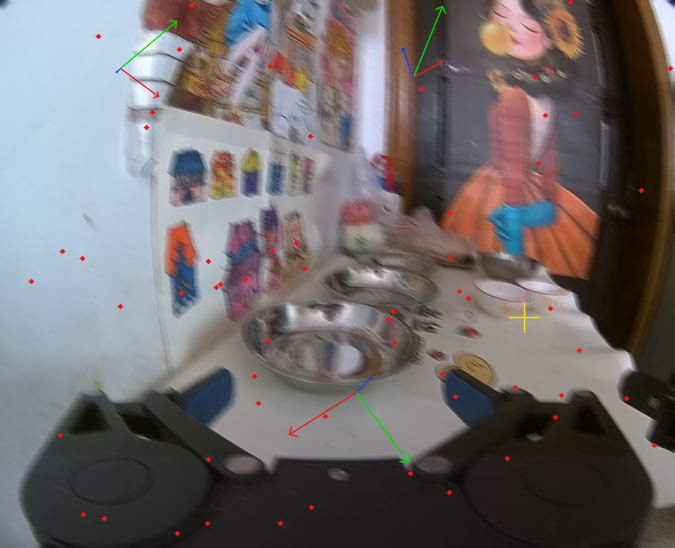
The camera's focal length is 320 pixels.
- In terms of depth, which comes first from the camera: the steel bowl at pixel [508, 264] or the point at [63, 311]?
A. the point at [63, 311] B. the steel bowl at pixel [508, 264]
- A
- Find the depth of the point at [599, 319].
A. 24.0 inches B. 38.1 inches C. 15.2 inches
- B
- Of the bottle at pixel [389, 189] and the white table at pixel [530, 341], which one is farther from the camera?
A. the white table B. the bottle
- B
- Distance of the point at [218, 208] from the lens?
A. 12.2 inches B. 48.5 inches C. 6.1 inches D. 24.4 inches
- A
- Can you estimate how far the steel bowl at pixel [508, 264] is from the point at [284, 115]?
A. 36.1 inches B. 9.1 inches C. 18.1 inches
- C
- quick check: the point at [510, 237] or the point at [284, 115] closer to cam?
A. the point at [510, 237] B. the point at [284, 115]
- B
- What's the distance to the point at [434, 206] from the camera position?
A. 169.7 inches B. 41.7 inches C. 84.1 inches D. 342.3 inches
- B
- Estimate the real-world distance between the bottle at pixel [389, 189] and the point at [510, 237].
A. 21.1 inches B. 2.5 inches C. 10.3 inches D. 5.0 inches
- A
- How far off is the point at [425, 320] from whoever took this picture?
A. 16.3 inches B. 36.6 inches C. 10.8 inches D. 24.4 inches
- A
